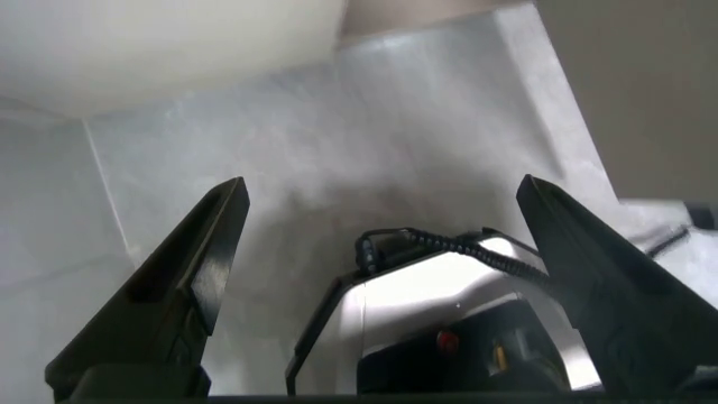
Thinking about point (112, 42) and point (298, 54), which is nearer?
point (112, 42)

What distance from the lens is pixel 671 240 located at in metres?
0.820

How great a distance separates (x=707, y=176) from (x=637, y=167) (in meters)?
0.098

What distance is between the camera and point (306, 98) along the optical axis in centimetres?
68.9

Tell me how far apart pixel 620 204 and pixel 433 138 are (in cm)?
45.7

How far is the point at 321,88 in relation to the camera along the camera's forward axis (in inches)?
27.34

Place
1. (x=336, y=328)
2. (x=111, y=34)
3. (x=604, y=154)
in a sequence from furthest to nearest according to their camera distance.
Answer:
(x=604, y=154) → (x=336, y=328) → (x=111, y=34)

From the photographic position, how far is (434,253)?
489 millimetres

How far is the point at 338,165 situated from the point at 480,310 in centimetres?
36.3

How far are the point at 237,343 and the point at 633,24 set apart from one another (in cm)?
82.9

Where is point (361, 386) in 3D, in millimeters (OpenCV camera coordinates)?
(5, 235, 477)

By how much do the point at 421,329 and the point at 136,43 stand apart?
473 millimetres

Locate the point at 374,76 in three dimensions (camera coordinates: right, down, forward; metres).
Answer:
(0.031, -0.254, 0.716)

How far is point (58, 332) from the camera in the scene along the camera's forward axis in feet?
1.464

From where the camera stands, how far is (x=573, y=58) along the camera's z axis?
631 mm

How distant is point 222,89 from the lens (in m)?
0.656

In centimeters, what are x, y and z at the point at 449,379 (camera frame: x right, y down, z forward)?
(12.5, 23.7, 49.9)

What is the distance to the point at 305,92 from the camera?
688 millimetres

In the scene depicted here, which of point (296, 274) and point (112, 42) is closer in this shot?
point (112, 42)

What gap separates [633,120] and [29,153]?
89.0 cm

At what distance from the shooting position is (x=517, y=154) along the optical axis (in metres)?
0.774

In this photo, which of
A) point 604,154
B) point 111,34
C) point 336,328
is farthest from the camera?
point 604,154

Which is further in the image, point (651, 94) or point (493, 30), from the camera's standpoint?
point (493, 30)
